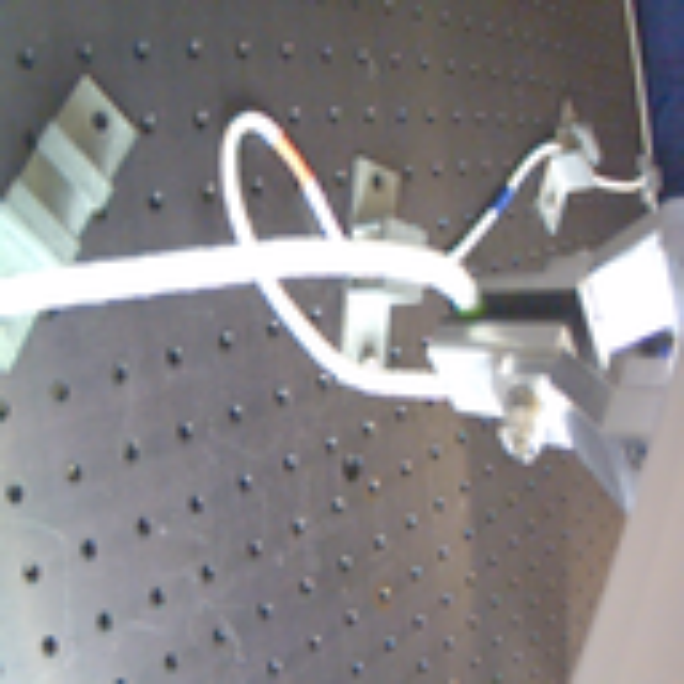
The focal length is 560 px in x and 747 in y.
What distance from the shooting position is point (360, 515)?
0.29m

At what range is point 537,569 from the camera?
0.40 m

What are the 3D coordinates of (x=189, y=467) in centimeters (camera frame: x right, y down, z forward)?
(-6.3, 4.1, 23.3)

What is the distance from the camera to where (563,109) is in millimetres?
417

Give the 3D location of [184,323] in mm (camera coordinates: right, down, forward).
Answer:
(-65, -6, 232)

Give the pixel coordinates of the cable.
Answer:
(269,253)

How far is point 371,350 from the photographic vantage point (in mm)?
292

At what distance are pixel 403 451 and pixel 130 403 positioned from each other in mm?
154

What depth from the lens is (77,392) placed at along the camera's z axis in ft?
0.67

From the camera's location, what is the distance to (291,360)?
0.27m

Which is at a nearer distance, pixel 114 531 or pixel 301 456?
pixel 114 531

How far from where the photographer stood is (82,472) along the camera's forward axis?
20.4 centimetres

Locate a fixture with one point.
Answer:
[376, 280]

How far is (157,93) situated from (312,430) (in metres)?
0.14

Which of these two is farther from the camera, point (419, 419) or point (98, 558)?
point (419, 419)

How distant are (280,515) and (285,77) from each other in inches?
6.24

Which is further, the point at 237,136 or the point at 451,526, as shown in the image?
the point at 451,526

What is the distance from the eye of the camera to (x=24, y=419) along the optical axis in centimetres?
19.0

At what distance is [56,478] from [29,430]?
0.02 metres
